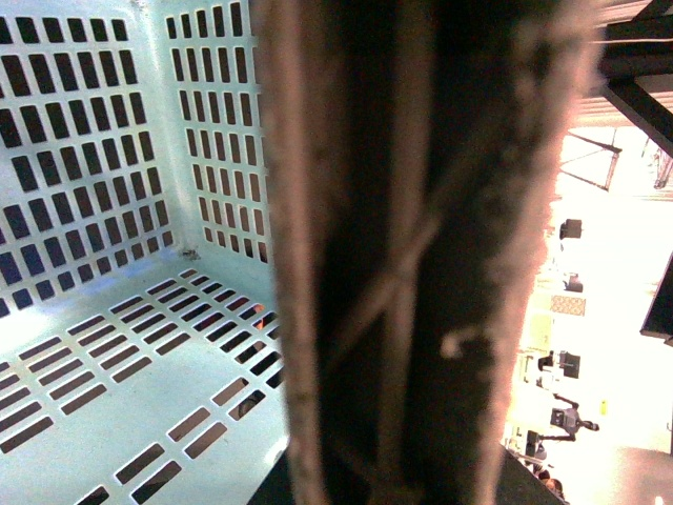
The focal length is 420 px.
Input: So is point x=519, y=488 further from the camera than 1 inch, would you say?
1) No
2) Yes
Output: 2
Input: Is the gap between the camera and point x=634, y=106 smaller than 43 inches?
1) No
2) Yes
Output: 2
Input: Judging from the image, how far is point x=519, y=488 from point x=634, y=106?
1) 17 inches
2) 32 inches
Output: 2
